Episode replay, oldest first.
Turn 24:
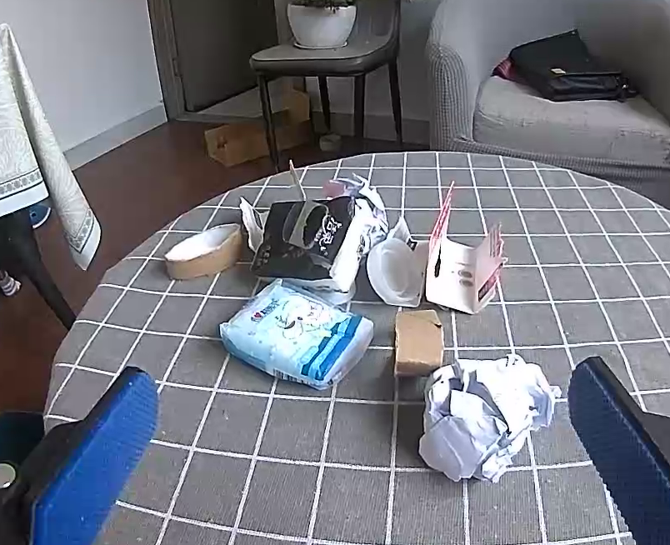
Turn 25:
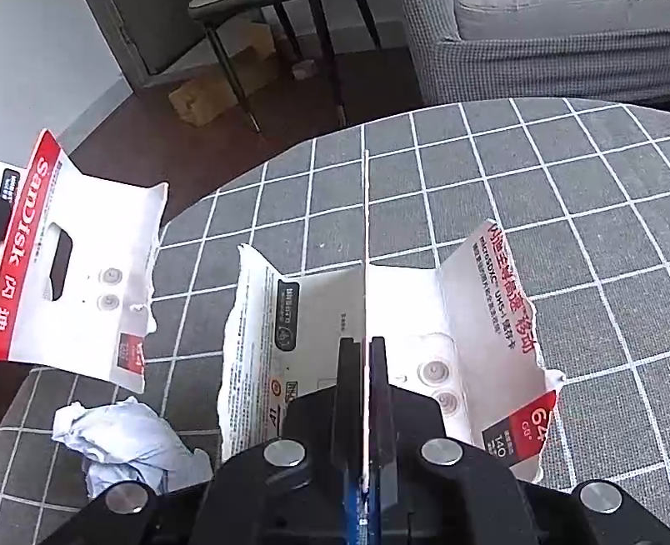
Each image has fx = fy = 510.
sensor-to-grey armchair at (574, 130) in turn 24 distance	1003 mm
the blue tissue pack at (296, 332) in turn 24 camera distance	278 mm
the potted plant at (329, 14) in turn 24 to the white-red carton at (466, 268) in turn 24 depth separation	1076 mm
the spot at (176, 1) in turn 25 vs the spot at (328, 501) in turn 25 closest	the spot at (328, 501) in turn 25
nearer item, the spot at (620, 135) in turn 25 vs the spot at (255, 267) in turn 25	the spot at (255, 267) in turn 25
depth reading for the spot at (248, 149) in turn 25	1439 mm
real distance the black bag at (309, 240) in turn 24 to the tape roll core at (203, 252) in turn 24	106 mm
